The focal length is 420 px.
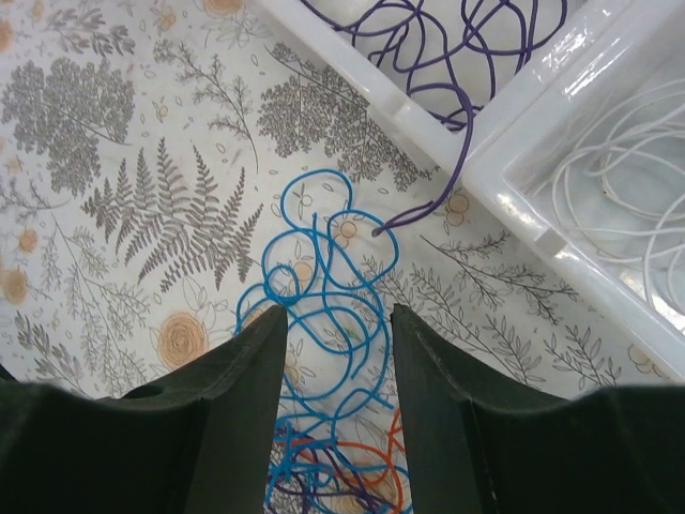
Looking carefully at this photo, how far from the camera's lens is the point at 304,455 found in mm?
237

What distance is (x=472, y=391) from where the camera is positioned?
0.247 ft

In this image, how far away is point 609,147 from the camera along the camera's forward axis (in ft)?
0.594

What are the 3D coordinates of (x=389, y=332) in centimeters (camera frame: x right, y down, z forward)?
(2.5, 3.8, 22.5)

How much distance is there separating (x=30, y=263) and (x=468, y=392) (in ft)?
1.229

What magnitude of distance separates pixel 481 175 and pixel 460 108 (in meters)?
0.097

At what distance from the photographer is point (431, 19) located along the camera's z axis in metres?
0.216

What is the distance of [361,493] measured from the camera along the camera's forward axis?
22.5 centimetres

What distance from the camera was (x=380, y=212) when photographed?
0.753 ft

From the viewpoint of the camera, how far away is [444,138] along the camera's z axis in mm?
141

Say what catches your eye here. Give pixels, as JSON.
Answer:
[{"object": "purple cable", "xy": [467, 124]}]

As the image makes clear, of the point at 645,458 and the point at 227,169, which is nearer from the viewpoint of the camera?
the point at 645,458

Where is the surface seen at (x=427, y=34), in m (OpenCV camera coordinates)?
(0.044, -0.119, 0.219)

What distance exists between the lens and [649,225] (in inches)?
7.27

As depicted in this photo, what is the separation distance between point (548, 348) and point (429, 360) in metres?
0.130

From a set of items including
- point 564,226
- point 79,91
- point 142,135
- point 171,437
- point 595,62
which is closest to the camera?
point 171,437

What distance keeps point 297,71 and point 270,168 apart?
61 millimetres

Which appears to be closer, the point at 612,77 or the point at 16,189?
the point at 612,77
